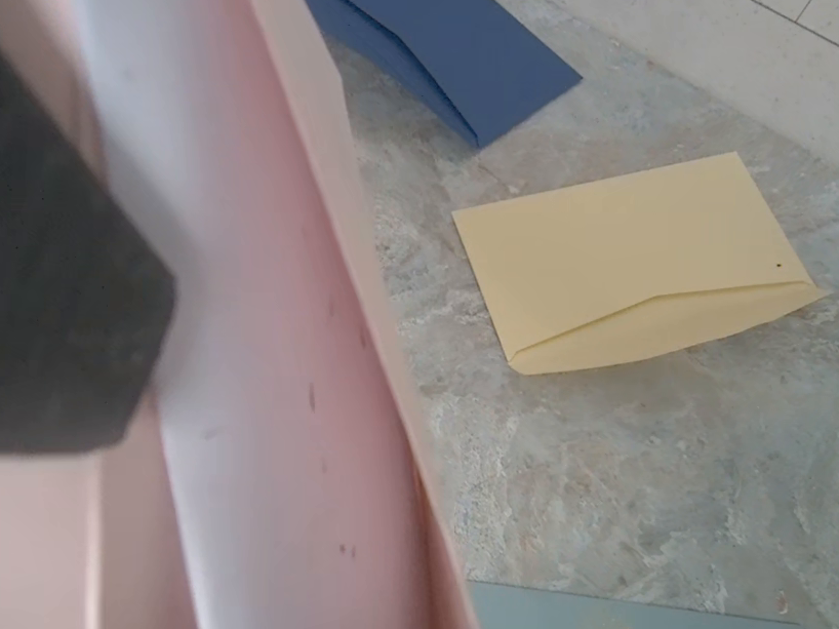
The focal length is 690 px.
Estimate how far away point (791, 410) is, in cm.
43.0
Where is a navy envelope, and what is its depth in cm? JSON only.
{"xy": [396, 4], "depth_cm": 55.6}
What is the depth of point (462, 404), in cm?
42.2
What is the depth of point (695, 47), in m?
0.513
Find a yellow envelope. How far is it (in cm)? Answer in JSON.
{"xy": [642, 265], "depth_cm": 46.6}
